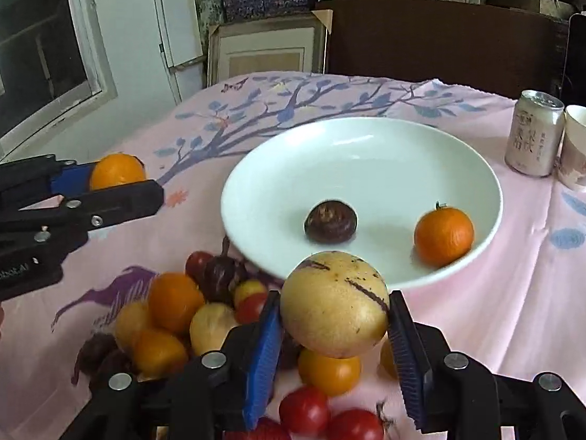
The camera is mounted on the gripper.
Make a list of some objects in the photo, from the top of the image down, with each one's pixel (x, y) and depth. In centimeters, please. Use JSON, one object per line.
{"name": "picture frame", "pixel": [297, 42], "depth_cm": 115.4}
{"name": "silver beverage can", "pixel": [536, 130], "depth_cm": 29.7}
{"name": "white plate", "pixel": [391, 172], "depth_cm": 34.4}
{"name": "brown chestnut", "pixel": [330, 222], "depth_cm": 25.8}
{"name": "red cherry tomato", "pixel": [195, 264], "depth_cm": 23.4}
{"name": "red cherry tomato", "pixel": [249, 310], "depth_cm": 19.2}
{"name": "red cherry tomato", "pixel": [304, 411], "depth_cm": 14.2}

